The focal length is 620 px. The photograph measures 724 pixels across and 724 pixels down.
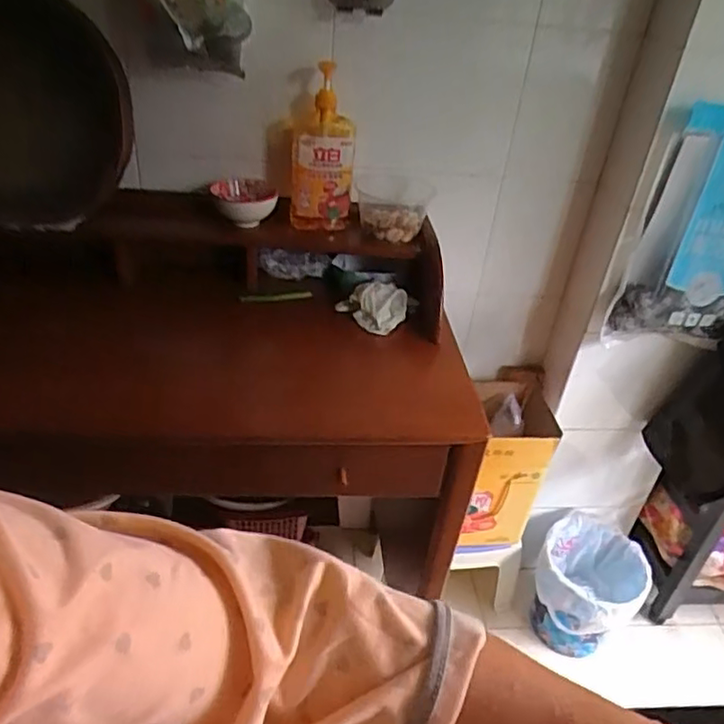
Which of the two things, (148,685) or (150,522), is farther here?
(150,522)

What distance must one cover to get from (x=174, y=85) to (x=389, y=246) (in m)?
0.428

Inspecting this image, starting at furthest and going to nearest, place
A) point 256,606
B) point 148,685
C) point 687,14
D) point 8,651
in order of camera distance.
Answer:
point 687,14 → point 256,606 → point 148,685 → point 8,651

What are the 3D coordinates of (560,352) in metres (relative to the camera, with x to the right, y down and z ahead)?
(0.429, -0.020, 1.331)

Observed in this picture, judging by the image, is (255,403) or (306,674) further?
(255,403)

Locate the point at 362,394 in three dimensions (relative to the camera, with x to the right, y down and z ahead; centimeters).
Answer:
(0.1, 5.5, 102.1)

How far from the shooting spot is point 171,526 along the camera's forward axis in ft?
0.884

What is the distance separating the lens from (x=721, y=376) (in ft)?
3.953

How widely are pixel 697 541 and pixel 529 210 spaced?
2.679ft

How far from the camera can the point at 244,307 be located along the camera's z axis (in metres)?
1.084

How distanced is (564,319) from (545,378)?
140mm

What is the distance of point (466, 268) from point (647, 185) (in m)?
0.377

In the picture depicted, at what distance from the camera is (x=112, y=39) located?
3.126 feet

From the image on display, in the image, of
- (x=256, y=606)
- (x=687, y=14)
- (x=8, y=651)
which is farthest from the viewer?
(x=687, y=14)

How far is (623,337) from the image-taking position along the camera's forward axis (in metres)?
1.167

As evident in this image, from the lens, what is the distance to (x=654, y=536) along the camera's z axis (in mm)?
1457

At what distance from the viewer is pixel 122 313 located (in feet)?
3.385

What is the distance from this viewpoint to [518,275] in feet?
4.390

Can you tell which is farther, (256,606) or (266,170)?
(266,170)

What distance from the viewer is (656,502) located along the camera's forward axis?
1.473 metres

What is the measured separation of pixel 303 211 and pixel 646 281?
2.034 feet

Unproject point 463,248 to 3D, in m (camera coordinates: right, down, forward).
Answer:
(0.208, -0.232, 1.263)

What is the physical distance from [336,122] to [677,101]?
1.784 feet
